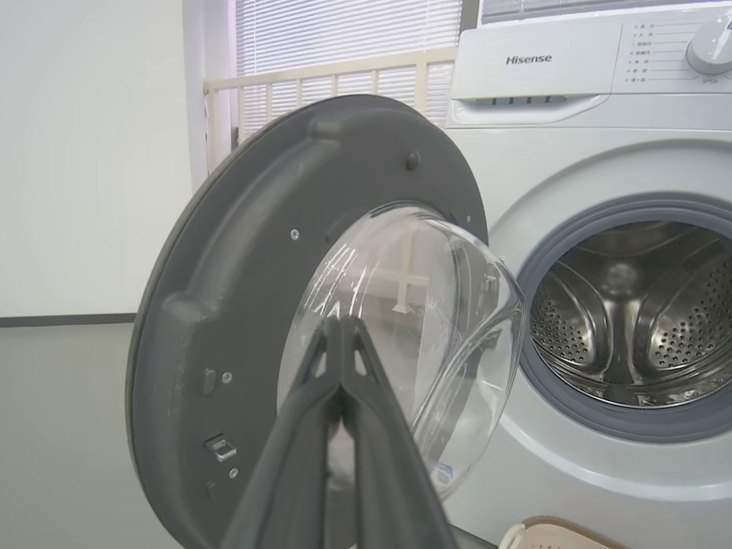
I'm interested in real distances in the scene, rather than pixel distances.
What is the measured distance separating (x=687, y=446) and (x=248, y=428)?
0.577 metres

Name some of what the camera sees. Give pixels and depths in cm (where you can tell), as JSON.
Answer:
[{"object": "railed window", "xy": [341, 68]}, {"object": "washing machine", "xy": [615, 153], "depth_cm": 46.7}, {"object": "white wall", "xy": [6, 153]}]

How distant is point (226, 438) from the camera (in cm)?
24.2

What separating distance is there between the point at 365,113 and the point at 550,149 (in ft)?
1.021

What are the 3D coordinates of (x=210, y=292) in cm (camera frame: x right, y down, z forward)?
(-9.4, 1.1, 22.0)

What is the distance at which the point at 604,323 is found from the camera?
2.758ft

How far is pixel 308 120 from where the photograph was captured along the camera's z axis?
10.06 inches

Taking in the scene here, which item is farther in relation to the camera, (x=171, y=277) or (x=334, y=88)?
(x=334, y=88)

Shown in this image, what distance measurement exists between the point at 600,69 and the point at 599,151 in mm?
98

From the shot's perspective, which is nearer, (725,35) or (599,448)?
(725,35)

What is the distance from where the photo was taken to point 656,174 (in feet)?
1.499

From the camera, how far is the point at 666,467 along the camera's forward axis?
20.51 inches

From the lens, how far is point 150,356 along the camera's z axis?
21.7cm

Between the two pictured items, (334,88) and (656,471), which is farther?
(334,88)

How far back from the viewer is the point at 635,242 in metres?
0.747

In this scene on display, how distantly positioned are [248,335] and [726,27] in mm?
583

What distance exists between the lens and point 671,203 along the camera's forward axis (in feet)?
1.501

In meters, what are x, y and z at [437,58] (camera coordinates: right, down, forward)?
(0.234, -0.709, 1.219)
